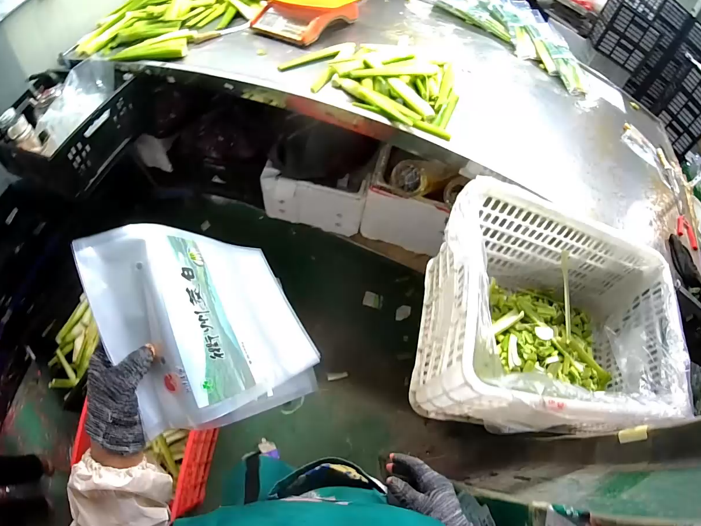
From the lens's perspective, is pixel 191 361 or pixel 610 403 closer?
pixel 191 361

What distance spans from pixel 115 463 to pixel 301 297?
1.225 m

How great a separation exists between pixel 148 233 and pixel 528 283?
0.880 m

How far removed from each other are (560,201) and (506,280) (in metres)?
0.257

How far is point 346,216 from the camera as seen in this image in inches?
48.12

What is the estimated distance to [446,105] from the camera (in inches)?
32.42

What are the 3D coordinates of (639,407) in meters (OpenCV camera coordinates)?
(0.536, 0.250, 0.457)

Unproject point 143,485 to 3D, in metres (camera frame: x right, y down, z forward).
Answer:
(-0.188, 0.197, 0.237)

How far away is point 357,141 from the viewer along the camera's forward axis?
113.7 centimetres

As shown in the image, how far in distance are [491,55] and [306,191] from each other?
2.800ft

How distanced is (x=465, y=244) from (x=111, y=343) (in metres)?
0.519

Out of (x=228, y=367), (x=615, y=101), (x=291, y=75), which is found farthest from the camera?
(x=615, y=101)

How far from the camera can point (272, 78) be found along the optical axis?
0.834 meters

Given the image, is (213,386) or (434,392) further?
(434,392)

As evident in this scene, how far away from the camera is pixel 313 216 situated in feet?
4.067

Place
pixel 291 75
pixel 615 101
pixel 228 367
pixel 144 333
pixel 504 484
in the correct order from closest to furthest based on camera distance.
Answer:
pixel 144 333 → pixel 228 367 → pixel 504 484 → pixel 291 75 → pixel 615 101

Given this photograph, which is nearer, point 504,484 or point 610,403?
point 610,403

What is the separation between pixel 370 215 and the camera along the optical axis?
120.5 centimetres

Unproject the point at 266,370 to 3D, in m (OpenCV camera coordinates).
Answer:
(-0.095, 0.121, 0.387)

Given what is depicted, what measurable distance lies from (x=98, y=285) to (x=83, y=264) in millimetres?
24

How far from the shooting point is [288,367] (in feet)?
1.458

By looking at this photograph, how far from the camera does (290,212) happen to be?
1243mm

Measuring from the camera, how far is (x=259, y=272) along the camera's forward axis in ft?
1.691
